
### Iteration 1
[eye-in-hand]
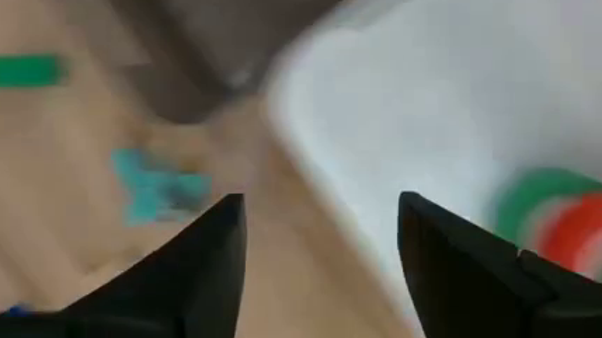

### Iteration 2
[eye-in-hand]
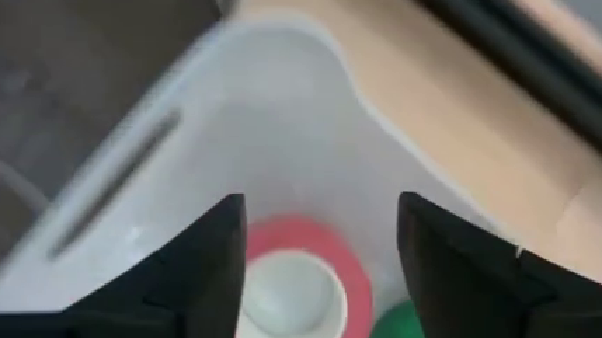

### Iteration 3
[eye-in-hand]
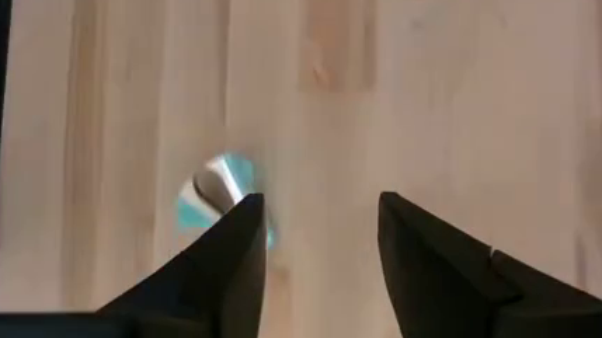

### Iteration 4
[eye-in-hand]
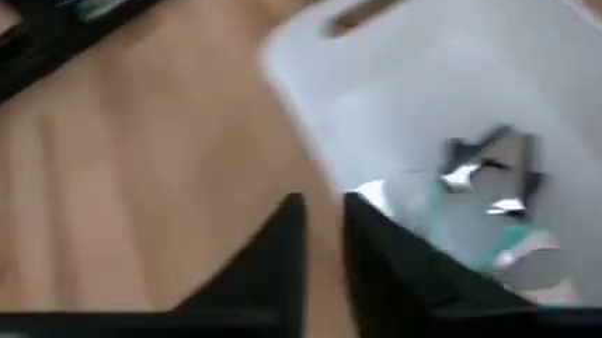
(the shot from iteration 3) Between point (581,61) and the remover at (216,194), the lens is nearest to point (581,61).
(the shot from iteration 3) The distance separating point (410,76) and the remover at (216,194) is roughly 0.120 m.
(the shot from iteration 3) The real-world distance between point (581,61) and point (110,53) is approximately 0.268 m.
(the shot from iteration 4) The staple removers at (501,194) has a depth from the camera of 0.250 m.
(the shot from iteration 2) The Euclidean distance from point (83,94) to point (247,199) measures 0.081 m.
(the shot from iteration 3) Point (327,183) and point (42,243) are 0.204 m apart.
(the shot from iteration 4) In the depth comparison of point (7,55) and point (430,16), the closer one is point (430,16).
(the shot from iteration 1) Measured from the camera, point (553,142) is 0.245 m away.
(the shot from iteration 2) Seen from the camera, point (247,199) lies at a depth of 0.193 m.
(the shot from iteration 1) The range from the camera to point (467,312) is 0.082 m.
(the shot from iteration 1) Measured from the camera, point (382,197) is 0.257 m away.
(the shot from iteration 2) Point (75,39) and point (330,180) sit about 0.122 m from each other.
